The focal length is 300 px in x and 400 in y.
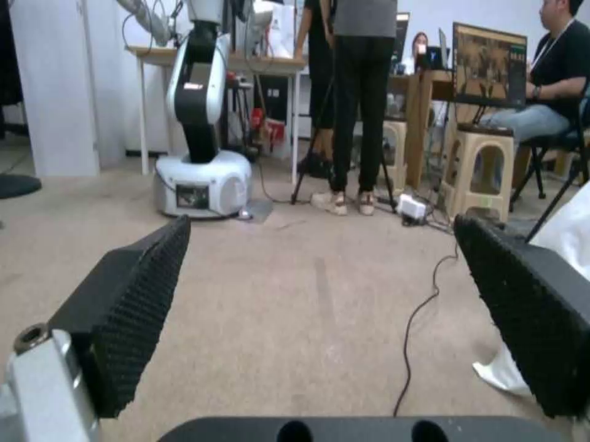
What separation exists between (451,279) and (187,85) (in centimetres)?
133.8

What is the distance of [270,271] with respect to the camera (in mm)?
1178

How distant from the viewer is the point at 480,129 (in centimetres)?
168.1

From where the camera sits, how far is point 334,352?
32.90 inches

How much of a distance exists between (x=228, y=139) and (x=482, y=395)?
2.500m

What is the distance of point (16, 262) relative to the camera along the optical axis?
1.083 metres

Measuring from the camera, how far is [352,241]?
146.1 cm

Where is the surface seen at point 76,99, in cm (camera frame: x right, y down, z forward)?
(-138.8, -56.7, 187.8)

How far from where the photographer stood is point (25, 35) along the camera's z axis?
172.9 centimetres

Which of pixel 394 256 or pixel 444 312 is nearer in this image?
pixel 444 312

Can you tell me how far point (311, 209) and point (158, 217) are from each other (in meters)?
0.835

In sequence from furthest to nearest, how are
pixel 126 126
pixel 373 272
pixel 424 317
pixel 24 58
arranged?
pixel 126 126 → pixel 24 58 → pixel 373 272 → pixel 424 317

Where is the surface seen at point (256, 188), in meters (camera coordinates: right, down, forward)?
(-0.273, -0.159, 2.058)

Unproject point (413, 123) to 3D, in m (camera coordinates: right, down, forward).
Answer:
(0.930, -0.574, 2.372)

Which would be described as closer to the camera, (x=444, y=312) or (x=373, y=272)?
(x=444, y=312)

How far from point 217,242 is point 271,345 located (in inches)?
23.99

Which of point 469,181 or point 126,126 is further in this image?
point 126,126

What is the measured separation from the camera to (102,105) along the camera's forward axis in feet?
7.024

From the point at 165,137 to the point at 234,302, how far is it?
1.924m

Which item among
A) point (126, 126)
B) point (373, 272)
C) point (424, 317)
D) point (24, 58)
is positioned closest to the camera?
point (424, 317)

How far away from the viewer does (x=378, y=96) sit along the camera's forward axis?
1.652 meters

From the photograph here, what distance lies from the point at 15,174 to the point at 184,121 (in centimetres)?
121.8

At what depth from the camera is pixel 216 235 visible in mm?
1404
